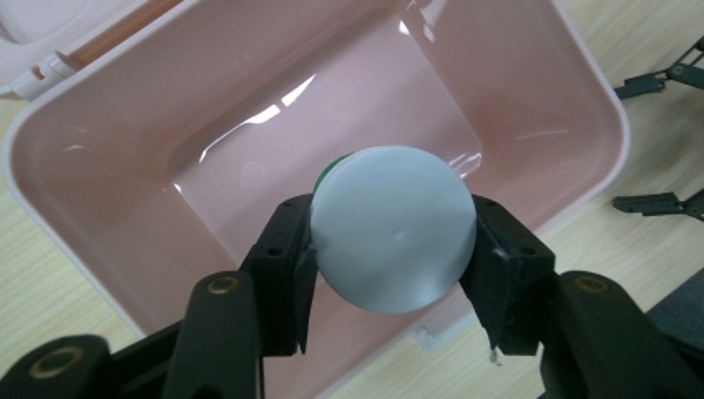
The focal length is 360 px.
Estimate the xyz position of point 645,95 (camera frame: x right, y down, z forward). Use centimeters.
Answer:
(23.8, -8.5, 29.1)

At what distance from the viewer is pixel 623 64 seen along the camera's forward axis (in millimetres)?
286

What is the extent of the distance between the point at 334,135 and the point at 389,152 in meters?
0.18

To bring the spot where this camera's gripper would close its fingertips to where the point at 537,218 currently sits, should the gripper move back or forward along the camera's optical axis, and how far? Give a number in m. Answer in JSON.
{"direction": "forward", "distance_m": 0.053}

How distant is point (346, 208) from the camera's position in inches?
3.37

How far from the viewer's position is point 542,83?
184mm

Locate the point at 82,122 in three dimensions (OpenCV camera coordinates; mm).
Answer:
(-113, -32, 149)

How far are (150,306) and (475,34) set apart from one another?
0.22 meters

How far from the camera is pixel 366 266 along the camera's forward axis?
0.285 ft

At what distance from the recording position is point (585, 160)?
0.561ft

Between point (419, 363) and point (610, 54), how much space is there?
29.1cm

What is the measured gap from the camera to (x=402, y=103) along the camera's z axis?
0.877 ft

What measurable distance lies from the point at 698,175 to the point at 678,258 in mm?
73

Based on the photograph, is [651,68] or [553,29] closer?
[553,29]

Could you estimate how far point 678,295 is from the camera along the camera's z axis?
0.38m

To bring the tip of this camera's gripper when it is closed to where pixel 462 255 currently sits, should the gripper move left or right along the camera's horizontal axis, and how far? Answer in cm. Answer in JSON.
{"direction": "right", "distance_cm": 1.8}

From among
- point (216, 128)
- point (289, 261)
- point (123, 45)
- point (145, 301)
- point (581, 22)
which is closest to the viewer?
point (289, 261)

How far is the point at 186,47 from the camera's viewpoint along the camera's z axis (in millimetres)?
158

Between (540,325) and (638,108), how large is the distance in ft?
1.01

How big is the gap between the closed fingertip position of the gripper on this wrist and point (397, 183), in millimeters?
30

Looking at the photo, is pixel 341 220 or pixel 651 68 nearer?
pixel 341 220

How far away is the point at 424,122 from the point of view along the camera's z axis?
27.0cm

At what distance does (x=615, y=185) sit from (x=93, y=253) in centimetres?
35.7

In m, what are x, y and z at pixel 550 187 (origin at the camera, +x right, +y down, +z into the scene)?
(0.100, -0.006, 0.181)

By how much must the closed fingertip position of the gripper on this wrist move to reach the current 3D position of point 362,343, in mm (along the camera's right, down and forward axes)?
(-5, 57, 48)

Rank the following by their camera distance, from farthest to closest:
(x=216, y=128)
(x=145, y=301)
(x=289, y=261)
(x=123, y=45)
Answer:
1. (x=216, y=128)
2. (x=145, y=301)
3. (x=123, y=45)
4. (x=289, y=261)

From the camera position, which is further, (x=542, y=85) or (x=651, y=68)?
(x=651, y=68)
